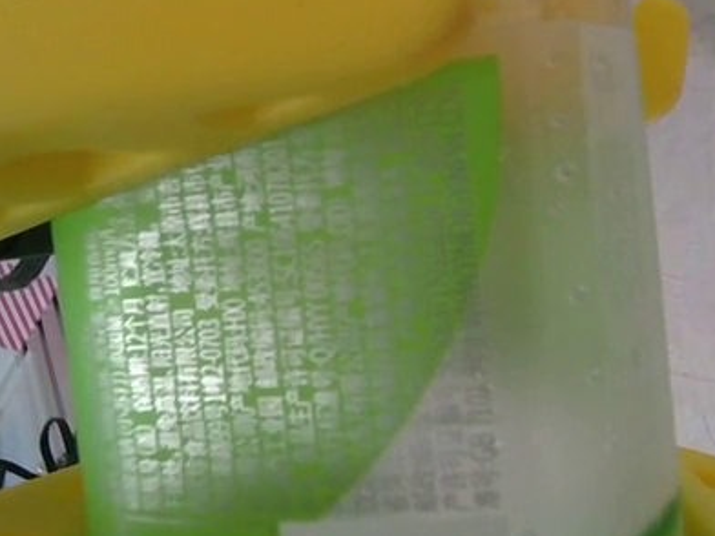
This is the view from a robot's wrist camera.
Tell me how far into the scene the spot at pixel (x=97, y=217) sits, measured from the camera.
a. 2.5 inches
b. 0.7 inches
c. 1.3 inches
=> a
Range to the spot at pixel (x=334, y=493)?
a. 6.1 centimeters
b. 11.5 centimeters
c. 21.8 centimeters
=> a
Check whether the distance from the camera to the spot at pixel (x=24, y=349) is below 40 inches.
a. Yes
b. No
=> a
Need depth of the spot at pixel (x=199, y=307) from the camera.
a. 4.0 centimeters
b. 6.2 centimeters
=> b
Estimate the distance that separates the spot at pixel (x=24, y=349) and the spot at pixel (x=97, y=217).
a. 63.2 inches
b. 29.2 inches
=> b
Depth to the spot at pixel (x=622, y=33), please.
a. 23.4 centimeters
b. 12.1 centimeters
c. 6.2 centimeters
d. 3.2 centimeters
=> c
